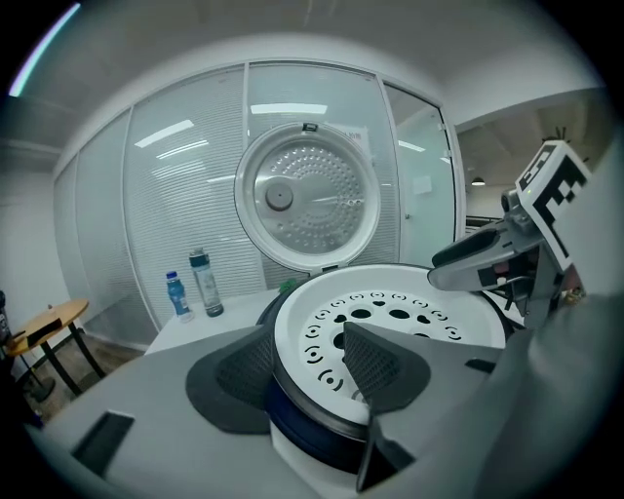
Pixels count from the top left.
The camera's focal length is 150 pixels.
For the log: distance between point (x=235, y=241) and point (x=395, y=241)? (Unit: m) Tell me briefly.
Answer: About 1.197 metres, straight-line.
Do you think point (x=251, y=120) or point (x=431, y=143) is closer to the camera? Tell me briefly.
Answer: point (x=251, y=120)
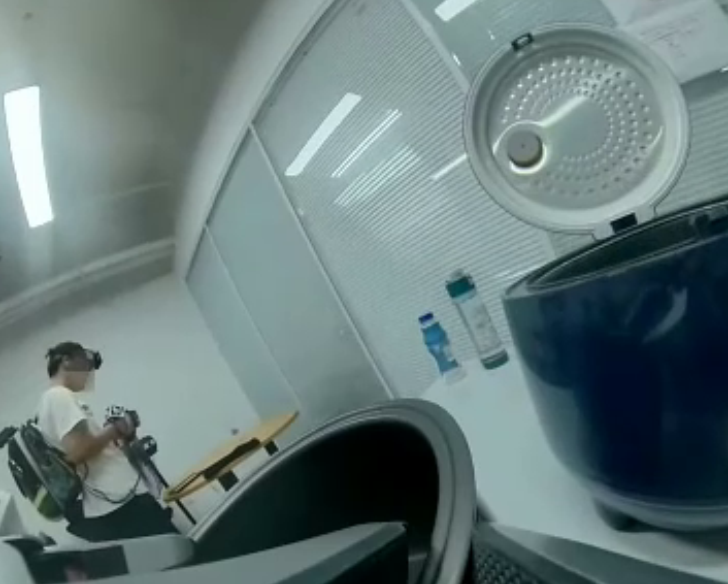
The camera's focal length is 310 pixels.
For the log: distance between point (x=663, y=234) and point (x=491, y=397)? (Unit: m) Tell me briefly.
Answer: About 0.428 metres, straight-line.
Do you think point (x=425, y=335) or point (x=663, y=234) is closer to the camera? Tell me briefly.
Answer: point (x=663, y=234)
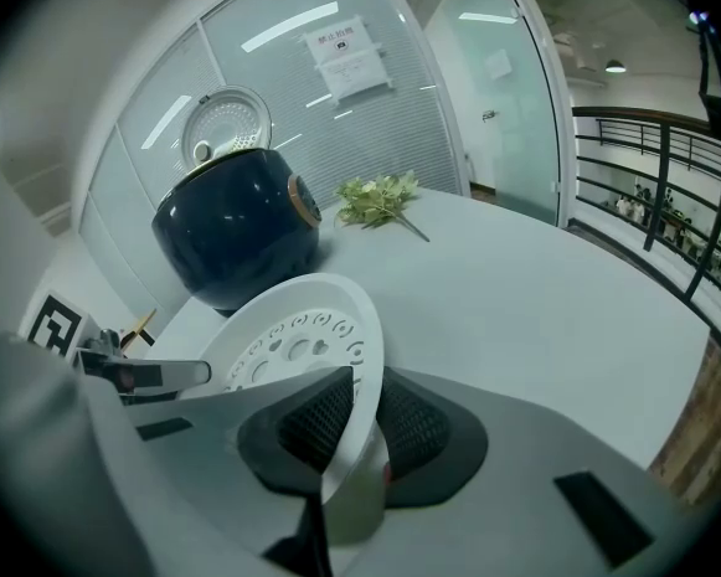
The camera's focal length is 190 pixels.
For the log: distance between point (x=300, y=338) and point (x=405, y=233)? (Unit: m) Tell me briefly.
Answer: About 0.231 metres, straight-line.
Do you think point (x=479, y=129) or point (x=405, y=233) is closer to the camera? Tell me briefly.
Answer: point (x=405, y=233)
